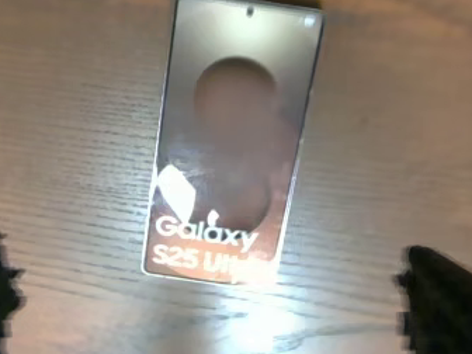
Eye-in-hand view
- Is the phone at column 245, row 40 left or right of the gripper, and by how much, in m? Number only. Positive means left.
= -0.014
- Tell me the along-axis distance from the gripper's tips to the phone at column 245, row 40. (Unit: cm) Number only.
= 15.5
